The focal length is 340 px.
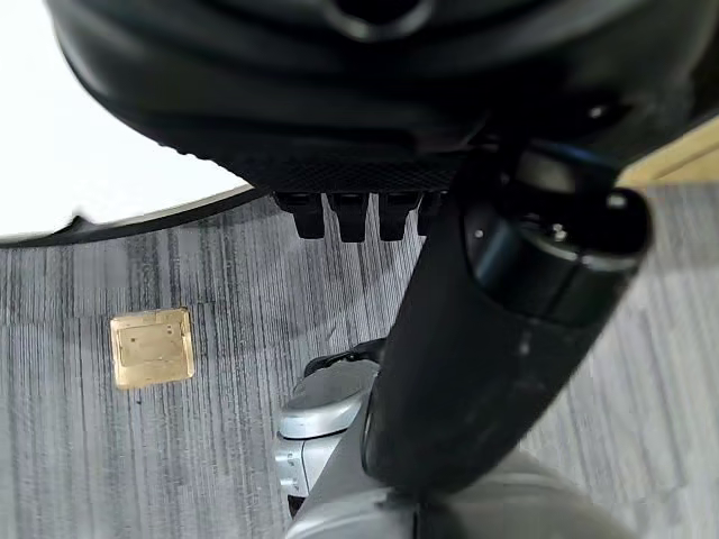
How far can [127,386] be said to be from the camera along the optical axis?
56.3 cm

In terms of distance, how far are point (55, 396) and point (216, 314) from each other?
0.903 ft

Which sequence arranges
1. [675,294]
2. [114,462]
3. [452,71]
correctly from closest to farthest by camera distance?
1. [452,71]
2. [114,462]
3. [675,294]

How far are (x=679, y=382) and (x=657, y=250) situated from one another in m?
0.29

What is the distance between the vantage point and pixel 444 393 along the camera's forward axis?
0.210ft

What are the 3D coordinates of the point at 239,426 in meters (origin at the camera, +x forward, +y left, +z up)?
(0.581, 0.234, -0.242)

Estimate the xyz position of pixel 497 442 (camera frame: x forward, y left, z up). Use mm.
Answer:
(67, -23, -31)

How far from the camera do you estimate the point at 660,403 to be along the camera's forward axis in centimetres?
72.1

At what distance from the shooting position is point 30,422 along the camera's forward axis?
21.08 inches

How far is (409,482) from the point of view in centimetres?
8.4

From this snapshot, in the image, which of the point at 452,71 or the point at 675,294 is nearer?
the point at 452,71

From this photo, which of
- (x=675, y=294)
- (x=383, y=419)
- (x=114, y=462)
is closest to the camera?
(x=383, y=419)

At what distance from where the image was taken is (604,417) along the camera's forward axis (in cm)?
69.3

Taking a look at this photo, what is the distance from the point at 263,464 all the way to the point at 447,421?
61.8cm

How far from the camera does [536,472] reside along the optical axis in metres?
0.09

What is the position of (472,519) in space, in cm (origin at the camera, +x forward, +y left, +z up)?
(7.7, -2.1, -5.3)

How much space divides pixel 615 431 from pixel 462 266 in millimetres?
845

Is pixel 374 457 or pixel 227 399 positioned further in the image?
pixel 227 399

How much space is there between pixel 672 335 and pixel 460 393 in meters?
0.95

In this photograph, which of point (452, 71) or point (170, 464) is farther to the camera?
point (170, 464)

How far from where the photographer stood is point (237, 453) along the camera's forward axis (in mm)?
575

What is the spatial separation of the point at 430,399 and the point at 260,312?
1.922ft

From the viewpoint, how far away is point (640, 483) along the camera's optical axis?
68.3cm
